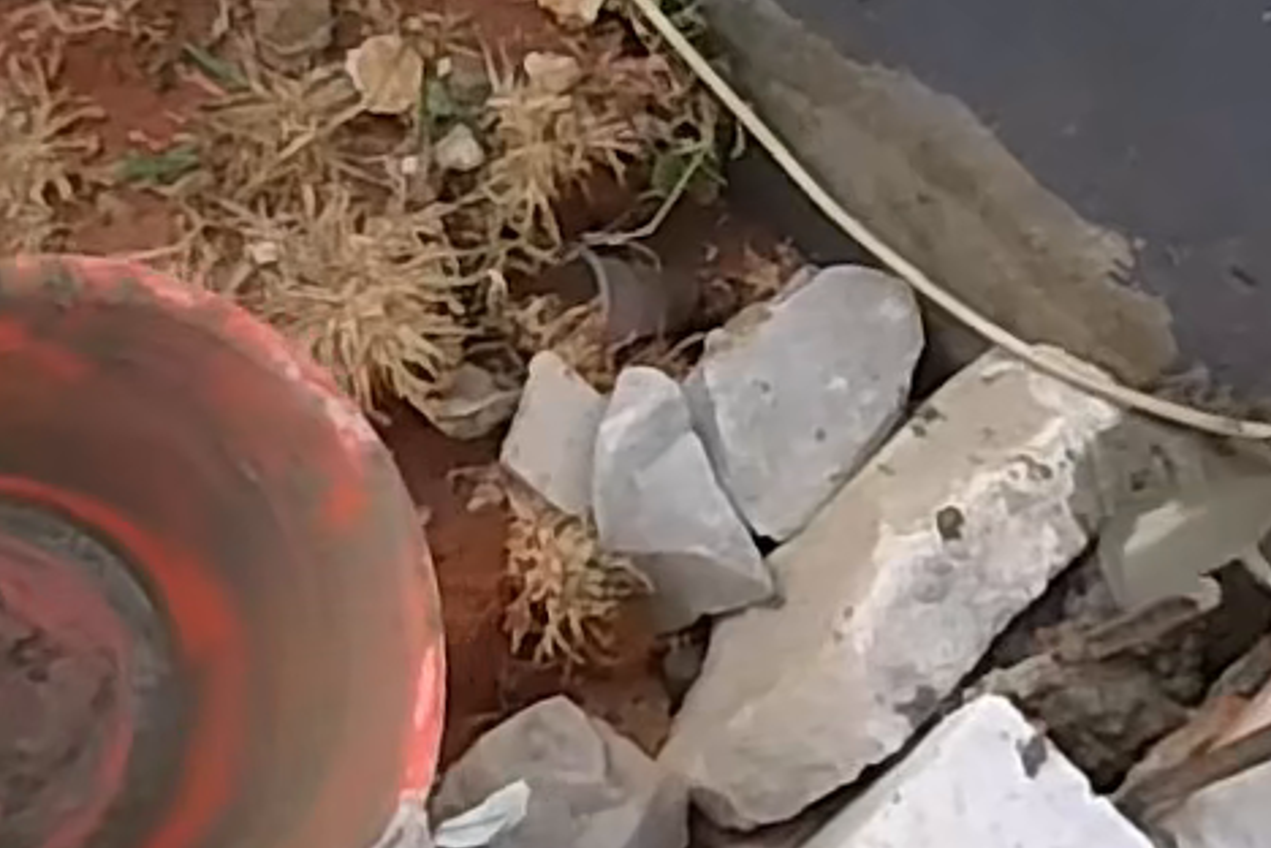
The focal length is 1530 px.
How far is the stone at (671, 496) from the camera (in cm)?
84.5
